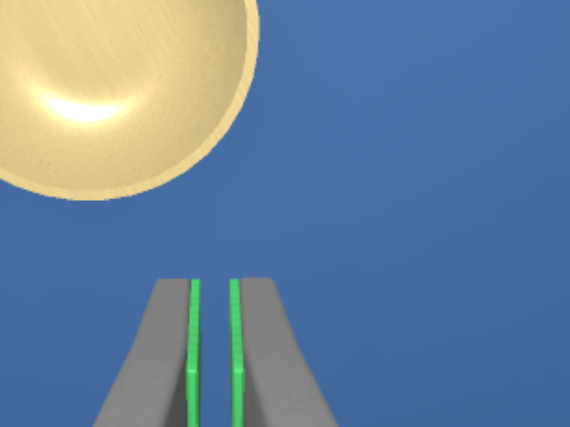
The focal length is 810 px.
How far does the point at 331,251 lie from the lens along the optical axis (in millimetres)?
269

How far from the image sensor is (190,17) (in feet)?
0.750

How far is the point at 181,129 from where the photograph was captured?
0.759 ft

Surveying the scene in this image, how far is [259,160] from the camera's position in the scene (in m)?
0.254

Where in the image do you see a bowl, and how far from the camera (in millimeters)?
[77, 19], 228 millimeters

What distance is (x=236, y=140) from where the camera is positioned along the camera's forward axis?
0.824 ft

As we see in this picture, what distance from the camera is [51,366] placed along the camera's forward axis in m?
0.280

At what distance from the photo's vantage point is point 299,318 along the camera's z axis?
27.9 centimetres

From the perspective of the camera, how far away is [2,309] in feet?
0.883
